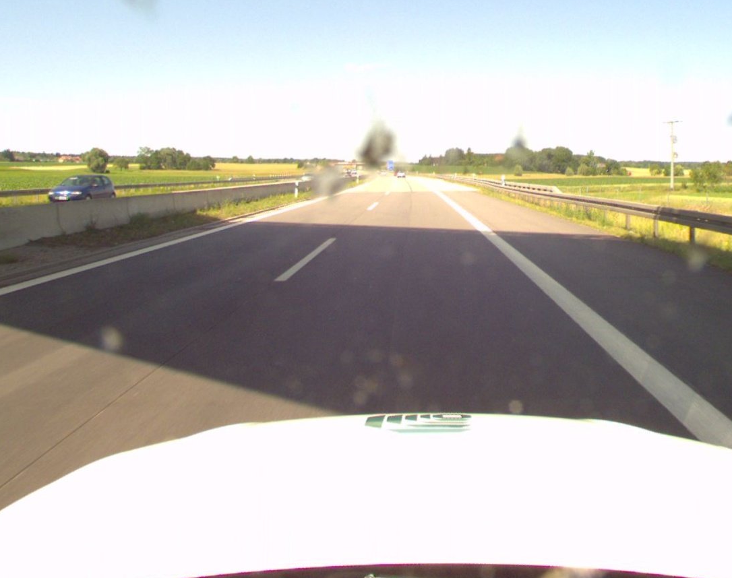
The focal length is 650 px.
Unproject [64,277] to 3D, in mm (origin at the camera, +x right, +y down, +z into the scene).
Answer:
(-4630, -242, 10636)

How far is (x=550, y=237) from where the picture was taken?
14.7 meters

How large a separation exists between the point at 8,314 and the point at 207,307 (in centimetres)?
218

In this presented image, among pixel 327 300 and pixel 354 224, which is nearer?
pixel 327 300

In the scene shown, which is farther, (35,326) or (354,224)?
(354,224)

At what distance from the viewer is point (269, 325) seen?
685 cm

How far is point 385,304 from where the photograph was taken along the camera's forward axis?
25.6ft

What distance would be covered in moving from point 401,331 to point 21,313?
4.41 m

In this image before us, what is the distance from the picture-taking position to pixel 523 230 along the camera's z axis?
16451 millimetres

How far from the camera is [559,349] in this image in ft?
18.4

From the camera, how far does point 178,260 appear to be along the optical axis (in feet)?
39.8

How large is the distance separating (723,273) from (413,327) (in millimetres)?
5314

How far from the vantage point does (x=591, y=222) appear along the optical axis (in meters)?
17.5

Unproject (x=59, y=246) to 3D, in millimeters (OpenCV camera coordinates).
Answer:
(-6215, -934, 13934)

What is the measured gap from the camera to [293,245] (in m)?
14.2

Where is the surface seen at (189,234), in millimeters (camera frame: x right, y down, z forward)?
(-4726, -1559, 18220)

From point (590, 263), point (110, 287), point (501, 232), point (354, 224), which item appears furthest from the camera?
point (354, 224)

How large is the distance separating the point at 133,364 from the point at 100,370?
0.26m

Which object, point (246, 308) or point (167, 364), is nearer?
point (167, 364)

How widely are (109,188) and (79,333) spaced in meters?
26.8

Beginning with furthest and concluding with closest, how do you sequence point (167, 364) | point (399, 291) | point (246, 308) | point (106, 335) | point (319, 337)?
point (399, 291), point (246, 308), point (106, 335), point (319, 337), point (167, 364)

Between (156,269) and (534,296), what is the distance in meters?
6.37

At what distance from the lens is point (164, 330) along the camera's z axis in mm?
6838
